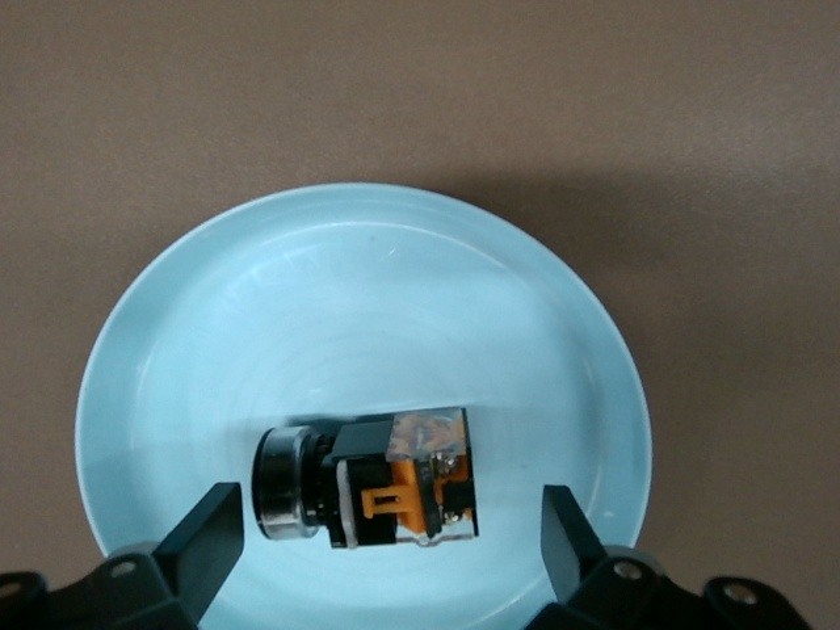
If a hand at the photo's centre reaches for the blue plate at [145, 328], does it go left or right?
left
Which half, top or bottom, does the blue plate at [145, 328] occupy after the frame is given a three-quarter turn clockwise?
bottom
